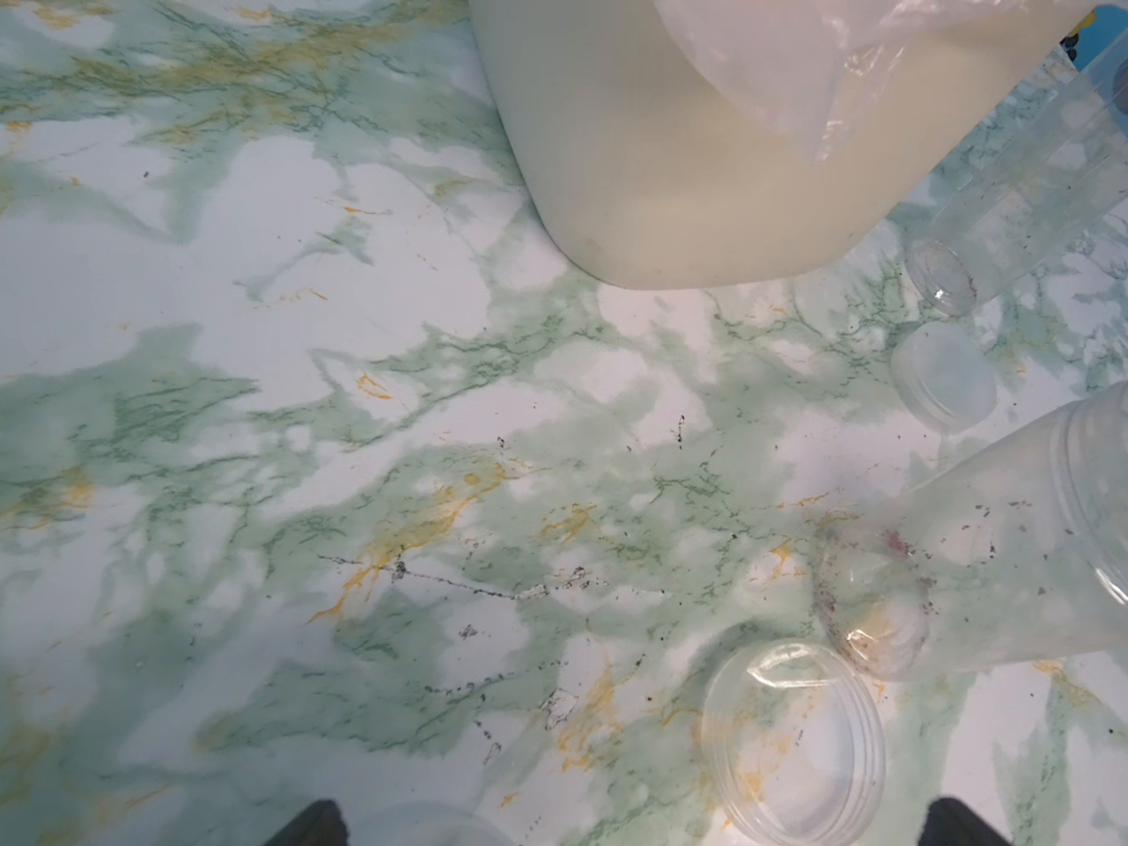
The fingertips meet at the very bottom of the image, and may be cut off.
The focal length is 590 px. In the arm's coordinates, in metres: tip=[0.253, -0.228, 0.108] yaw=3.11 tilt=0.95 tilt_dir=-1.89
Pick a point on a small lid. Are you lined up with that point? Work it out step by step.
Small lid: pixel (939, 368)
Going straight down, the gripper lands at: (504, 810)
Error right in the picture ~ 0.204 m
Error up in the picture ~ 0.190 m
Picture right, in the arm's axes = (cos(yaw), sin(yaw)) = (cos(3.11), sin(3.11)) = (-1.000, 0.032)
Picture up, in the arm's axes = (-sin(yaw), cos(yaw)) = (-0.032, -1.000)
Move = error right * picture right + error up * picture up = 0.204 * (-1.000, 0.032) + 0.190 * (-0.032, -1.000) = (-0.210, -0.183) m
Goal = tip + move = (0.253, -0.228) + (-0.210, -0.183) = (0.043, -0.411) m
Length of the move = sqrt((-0.210)**2 + (-0.183)**2) = 0.279 m
Lined up (within 0.02 m)? 0.279 >= 0.02, so no
